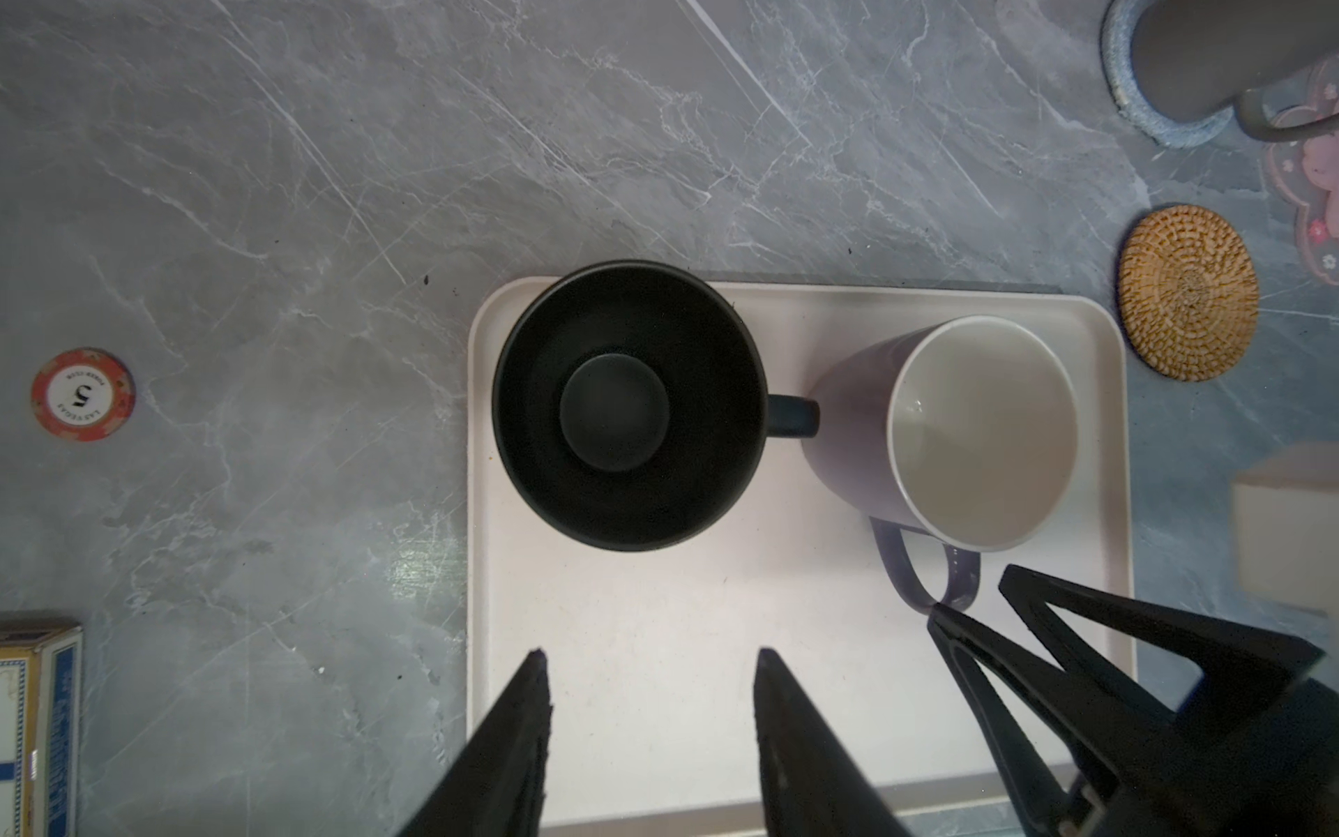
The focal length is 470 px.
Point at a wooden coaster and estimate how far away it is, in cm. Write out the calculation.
Position in the image: (1188, 274)
Edges: (1188, 205), (1188, 381)
Apparent size = 381 - 205 = 176 px
Real size ≈ 10.7 cm
Depth = focal length × real size / apparent size = 470 × 10.7 / 176 = 28.6 cm
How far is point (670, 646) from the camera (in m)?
0.25
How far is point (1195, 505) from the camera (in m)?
0.30
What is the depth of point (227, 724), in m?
0.23
